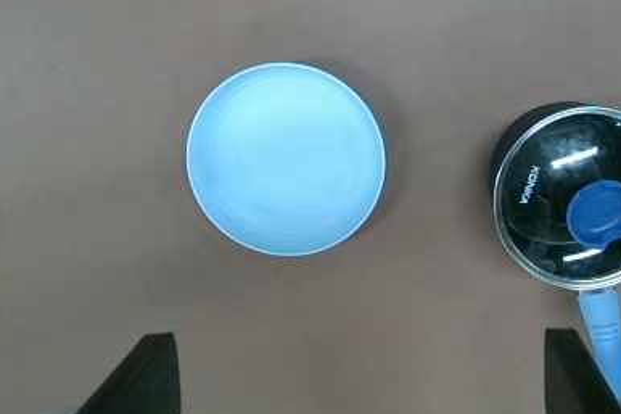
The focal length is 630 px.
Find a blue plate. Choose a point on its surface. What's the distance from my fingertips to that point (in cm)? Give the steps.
Where the fingertips would meet: pixel (362, 342), depth ≈ 16.4 cm
Blue plate: pixel (287, 145), depth ≈ 63.7 cm
Forward = object depth − fingertip depth = 63.7 − 16.4 = 47.3 cm
Right of the fingertips ≈ -10.8 cm
Down from the fingertips ≈ -2.9 cm
Distance = √(forward² + right² + down²) = √(47.3² + (-10.8)² + (-2.9)²) = 48.6 cm
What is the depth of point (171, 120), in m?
0.637
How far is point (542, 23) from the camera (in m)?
0.621
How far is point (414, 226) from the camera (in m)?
0.653
